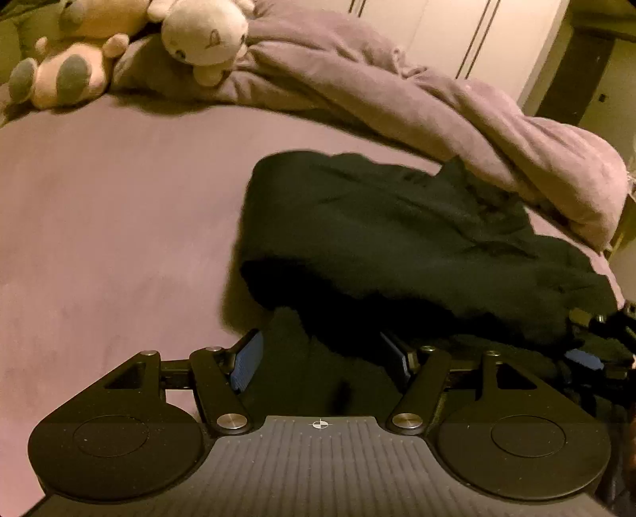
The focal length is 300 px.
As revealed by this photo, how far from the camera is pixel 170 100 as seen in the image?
1.593 ft

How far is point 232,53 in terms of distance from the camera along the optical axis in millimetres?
422

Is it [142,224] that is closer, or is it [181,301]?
[181,301]

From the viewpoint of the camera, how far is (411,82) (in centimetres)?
52.5

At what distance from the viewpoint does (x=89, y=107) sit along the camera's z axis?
42.2 centimetres

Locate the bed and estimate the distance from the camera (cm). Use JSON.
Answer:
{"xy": [119, 223], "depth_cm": 25.1}

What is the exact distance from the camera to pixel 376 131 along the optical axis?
0.524 metres

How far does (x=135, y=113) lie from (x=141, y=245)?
365 millimetres

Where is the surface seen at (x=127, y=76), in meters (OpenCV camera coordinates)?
(-0.411, -0.399, 0.441)

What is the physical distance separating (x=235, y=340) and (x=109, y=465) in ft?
0.566

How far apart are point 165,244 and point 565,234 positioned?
0.757 m

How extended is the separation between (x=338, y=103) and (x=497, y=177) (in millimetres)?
353

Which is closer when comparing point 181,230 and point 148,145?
point 181,230

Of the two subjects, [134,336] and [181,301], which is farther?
[181,301]

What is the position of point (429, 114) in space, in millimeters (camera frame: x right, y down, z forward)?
(211, -277, 479)

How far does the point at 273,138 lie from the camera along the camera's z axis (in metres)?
0.440

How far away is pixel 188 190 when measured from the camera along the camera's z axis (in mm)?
310

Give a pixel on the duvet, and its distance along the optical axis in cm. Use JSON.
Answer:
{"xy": [437, 106], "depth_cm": 48.3}

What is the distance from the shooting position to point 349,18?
0.506 m
